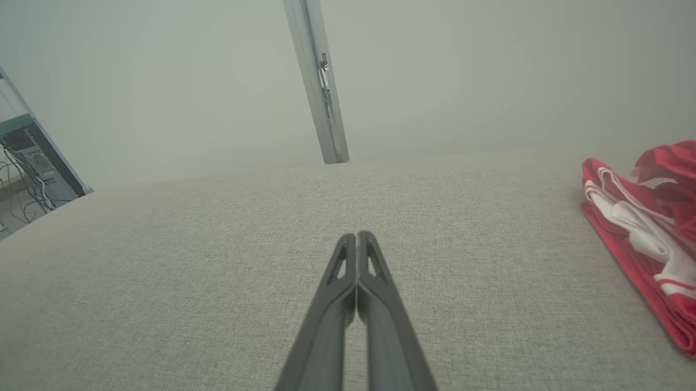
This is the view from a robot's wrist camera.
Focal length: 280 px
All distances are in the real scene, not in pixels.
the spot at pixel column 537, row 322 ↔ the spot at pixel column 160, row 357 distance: 25.6 cm.
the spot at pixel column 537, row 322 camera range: 17.1 cm.
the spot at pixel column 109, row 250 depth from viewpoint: 33.0 cm.
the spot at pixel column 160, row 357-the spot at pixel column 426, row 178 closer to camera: The spot at pixel column 160, row 357.
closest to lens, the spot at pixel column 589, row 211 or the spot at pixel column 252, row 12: The spot at pixel column 589, row 211.
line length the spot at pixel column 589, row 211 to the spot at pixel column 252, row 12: 67.3 cm.
